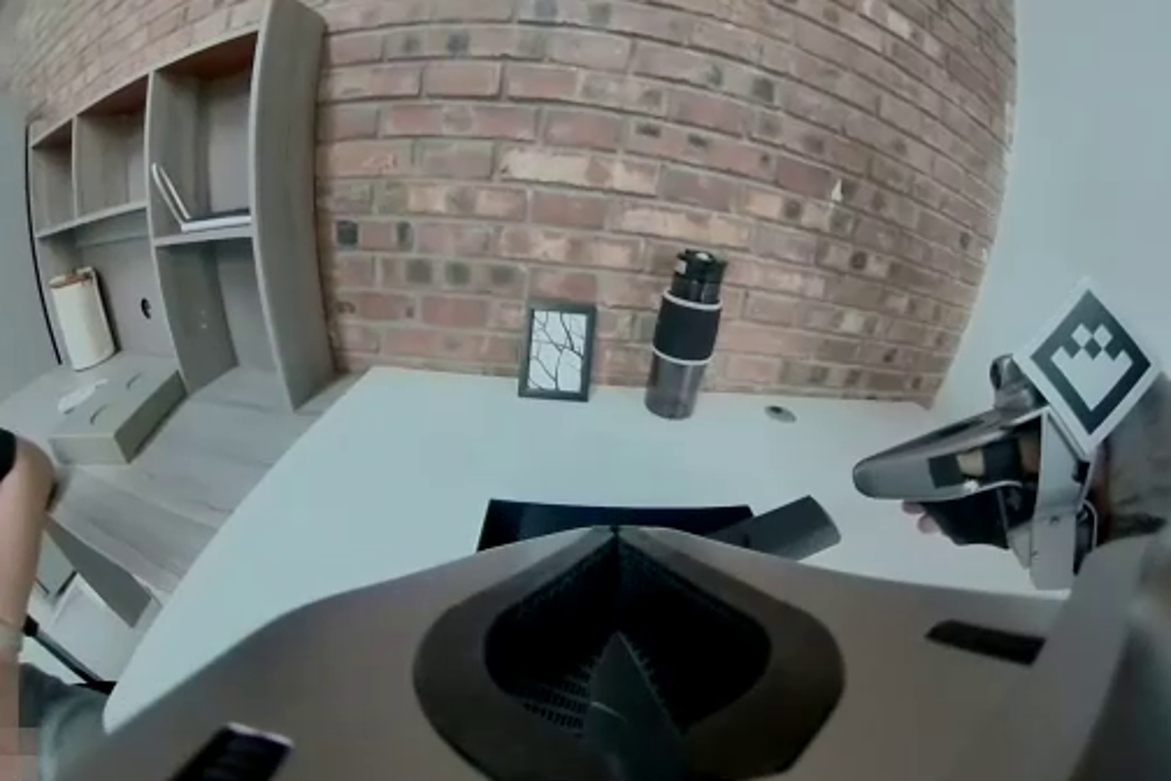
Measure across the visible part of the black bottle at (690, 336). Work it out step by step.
Real size ≈ 8.8 cm
Edge pixels: (653, 329), (715, 341)
Apparent size = √((715 − 653)² + (341 − 329)²) = 63 px
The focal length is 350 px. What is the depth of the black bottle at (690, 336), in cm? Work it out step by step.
Distance from the camera = focal length × real size / apparent size = 350 × 8.8 / 63 = 48.9 cm
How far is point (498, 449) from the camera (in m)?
0.424
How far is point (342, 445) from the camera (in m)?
0.373
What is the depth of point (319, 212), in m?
0.436
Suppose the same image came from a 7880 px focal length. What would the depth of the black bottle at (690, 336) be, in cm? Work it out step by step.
Distance from the camera = focal length × real size / apparent size = 7880 × 8.8 / 63 = 1100.7 cm
